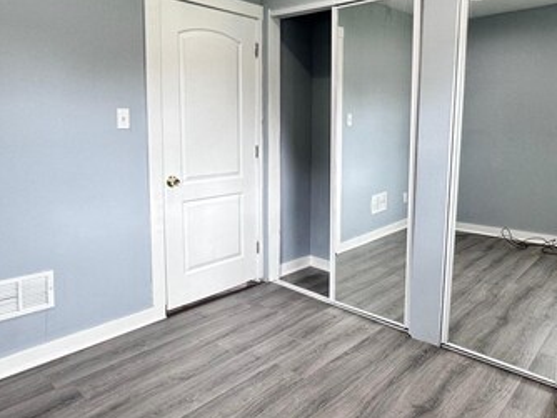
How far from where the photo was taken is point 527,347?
2366 millimetres

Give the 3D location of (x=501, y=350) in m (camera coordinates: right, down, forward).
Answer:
(1.29, 0.80, 2.37)

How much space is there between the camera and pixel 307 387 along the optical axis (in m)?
2.17

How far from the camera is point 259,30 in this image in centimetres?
312

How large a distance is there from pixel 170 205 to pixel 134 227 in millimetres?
273

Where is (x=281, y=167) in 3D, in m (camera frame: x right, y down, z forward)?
(0.04, -0.37, 3.45)

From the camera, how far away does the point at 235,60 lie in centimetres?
302

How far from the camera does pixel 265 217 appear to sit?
3.48 meters

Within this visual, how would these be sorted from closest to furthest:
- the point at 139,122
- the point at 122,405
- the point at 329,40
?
the point at 122,405 → the point at 139,122 → the point at 329,40

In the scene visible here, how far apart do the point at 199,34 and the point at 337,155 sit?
49.8 inches

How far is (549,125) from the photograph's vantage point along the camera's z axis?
2.77m

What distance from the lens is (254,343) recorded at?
2.60 metres

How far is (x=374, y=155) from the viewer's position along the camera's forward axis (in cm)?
356

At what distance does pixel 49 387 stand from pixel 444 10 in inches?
112

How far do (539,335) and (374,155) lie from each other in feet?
5.94

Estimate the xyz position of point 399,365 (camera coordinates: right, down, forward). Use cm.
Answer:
(68, 85, 232)

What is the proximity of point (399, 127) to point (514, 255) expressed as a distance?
4.45ft

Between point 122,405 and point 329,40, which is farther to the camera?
point 329,40

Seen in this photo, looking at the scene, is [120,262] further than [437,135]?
Yes

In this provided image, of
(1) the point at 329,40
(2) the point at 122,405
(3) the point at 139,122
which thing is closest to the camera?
(2) the point at 122,405

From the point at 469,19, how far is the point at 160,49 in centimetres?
186

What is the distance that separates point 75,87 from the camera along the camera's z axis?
7.67ft

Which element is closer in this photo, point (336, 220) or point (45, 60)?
point (45, 60)
